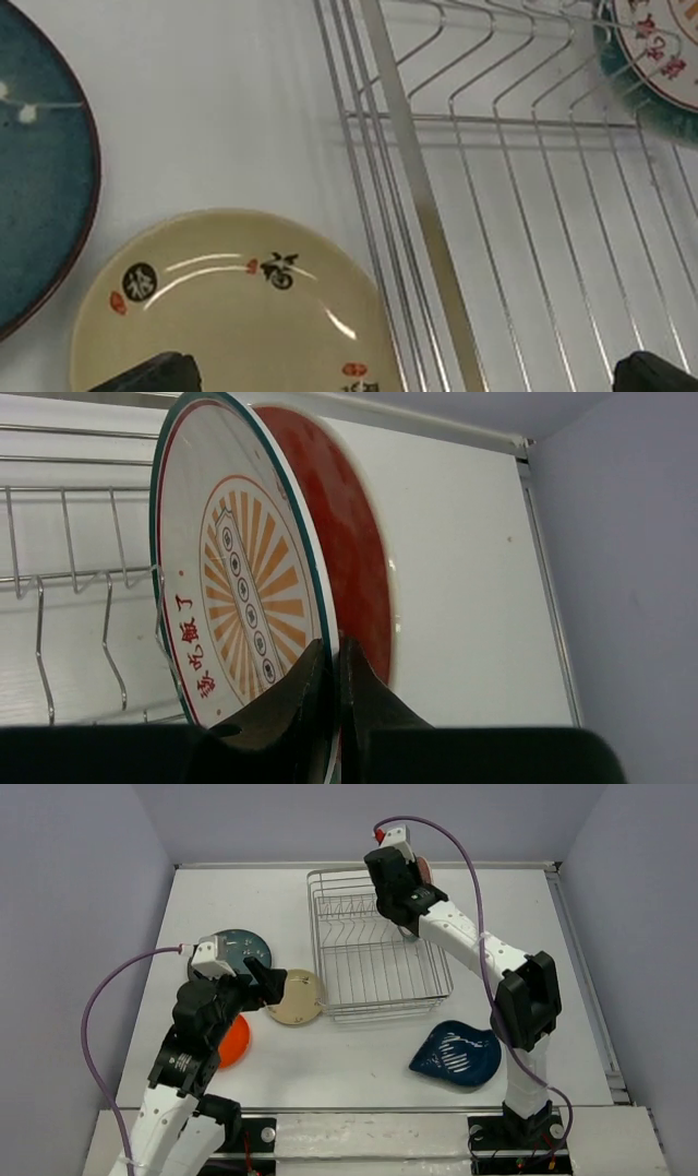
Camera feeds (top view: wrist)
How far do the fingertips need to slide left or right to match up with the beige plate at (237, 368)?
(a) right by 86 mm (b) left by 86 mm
b
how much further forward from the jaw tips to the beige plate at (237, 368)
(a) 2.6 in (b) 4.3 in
b
